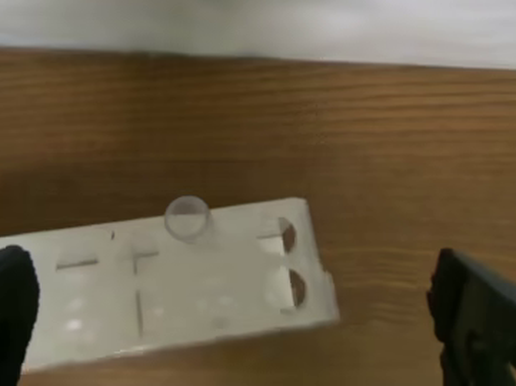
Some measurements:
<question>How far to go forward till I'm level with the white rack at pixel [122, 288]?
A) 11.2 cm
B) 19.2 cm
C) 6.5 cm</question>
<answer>C)</answer>
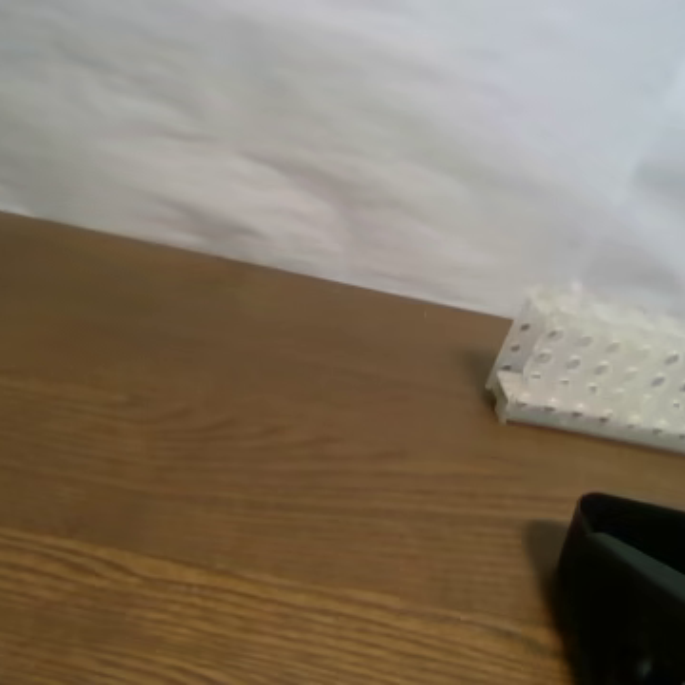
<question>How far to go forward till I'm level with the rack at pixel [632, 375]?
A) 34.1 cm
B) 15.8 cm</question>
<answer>A)</answer>
